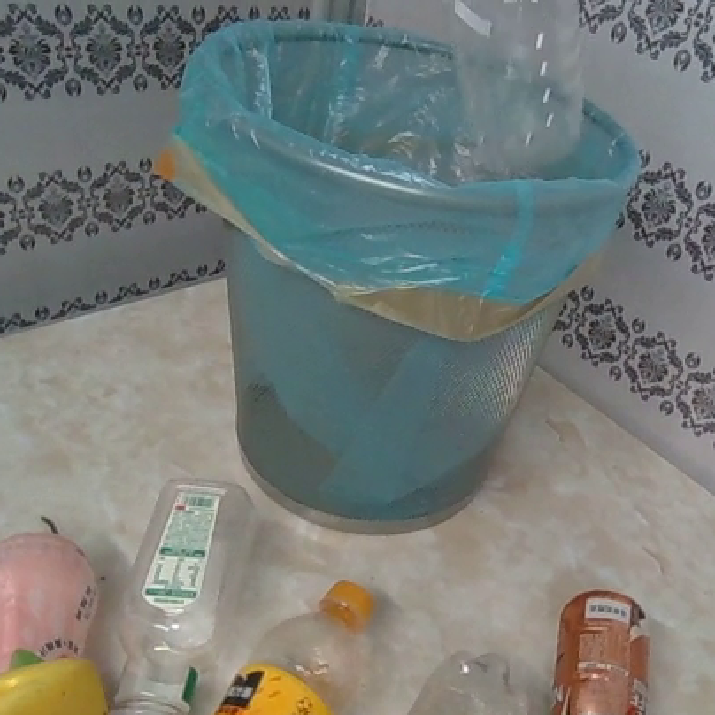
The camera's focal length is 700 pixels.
(1) Which way — right or left — should the gripper move to line up with the pink bottle near (32,590)?
[1] left
[2] right
Solution: 1
(2) in this photo, which way does the white-labelled plastic bottle near (193,551) have to slide to end up at the pink bottle near (32,590): right or left?
[1] right
[2] left
Solution: 2
